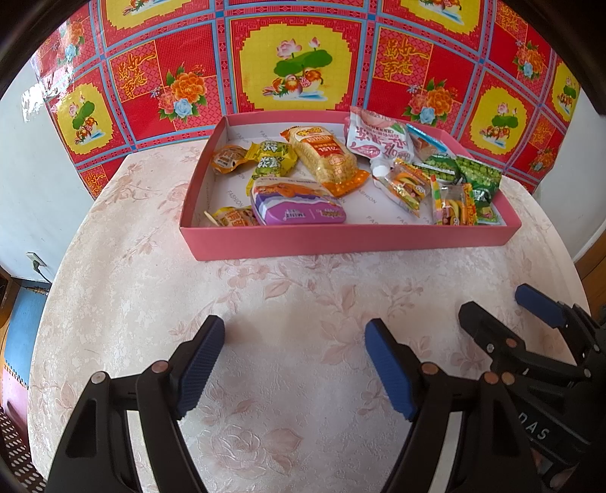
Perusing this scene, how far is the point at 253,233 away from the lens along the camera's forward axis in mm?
124

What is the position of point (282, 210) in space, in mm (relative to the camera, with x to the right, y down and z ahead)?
(-6, -27, 126)

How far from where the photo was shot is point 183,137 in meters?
0.238

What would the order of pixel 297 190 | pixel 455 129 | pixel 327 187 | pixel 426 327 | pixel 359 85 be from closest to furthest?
pixel 426 327 < pixel 297 190 < pixel 327 187 < pixel 359 85 < pixel 455 129

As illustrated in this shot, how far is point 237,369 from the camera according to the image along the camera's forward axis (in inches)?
4.21

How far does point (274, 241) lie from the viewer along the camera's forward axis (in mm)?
132

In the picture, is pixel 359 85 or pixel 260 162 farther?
pixel 359 85

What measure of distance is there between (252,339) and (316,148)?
15.5 cm

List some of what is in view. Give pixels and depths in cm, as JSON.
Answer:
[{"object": "table", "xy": [288, 296], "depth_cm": 13.1}, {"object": "purple tin", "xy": [299, 205], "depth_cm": 13.4}, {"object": "shallow pink box", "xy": [352, 237], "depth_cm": 13.3}, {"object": "white pouch", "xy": [375, 140], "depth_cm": 18.5}, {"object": "orange wafer pack", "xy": [326, 156], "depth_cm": 17.5}]

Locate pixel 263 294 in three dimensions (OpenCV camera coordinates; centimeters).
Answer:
(-1.7, 2.0, 13.2)

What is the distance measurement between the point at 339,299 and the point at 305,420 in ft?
0.230

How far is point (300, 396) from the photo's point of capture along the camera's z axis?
0.100 meters

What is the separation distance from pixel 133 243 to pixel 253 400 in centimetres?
14.4

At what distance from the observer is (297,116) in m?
0.219

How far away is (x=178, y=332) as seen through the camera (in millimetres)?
116

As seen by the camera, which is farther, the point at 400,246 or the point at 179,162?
the point at 179,162

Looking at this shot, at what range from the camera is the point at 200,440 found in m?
0.083

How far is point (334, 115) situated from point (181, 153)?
177 mm
